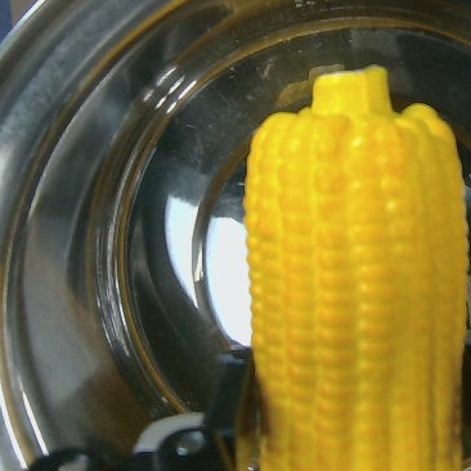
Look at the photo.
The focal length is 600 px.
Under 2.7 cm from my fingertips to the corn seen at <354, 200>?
no
